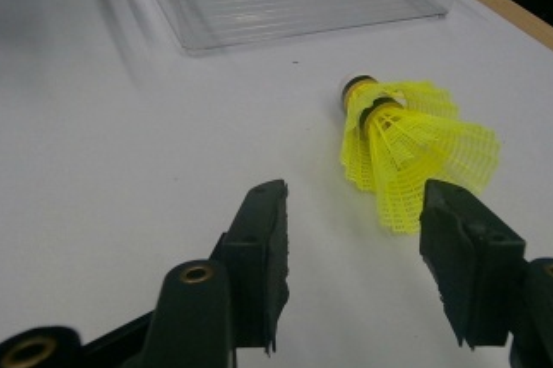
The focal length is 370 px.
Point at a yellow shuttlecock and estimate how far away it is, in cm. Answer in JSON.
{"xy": [406, 146], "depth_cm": 19.1}
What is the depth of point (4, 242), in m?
0.158
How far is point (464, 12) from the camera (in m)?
0.367
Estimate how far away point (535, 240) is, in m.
0.203
